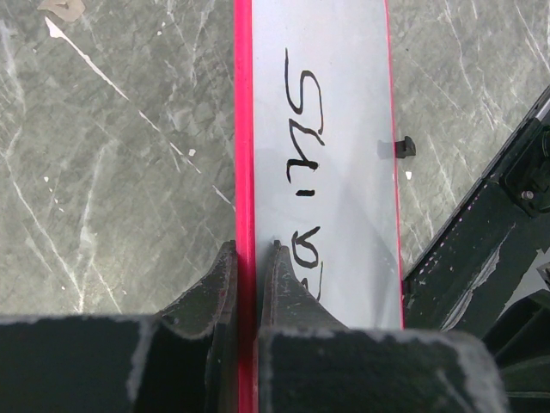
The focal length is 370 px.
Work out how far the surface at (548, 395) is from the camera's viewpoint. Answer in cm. 16.8 cm
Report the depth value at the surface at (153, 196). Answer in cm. 34.2 cm
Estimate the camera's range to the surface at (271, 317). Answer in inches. 3.1 in
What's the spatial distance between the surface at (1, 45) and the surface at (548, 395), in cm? 45.4 cm
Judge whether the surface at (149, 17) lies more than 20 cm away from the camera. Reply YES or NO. YES
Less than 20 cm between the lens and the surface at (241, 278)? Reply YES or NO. YES
